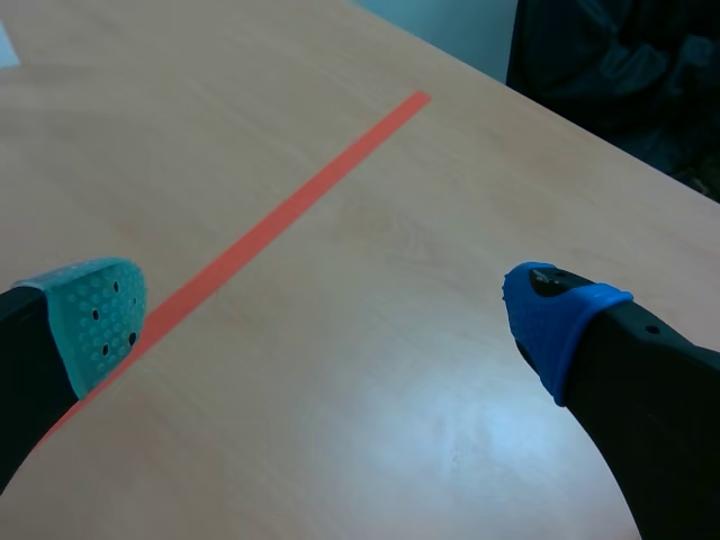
pixel [327, 444] camera range - 281 mm
pixel [145, 188] depth value - 364 mm
deeper object, pixel [33, 77] vs pixel [578, 295] - Pixel [33, 77]
estimated 3D distance, pixel [578, 295] to pixel [33, 77] - 517 mm
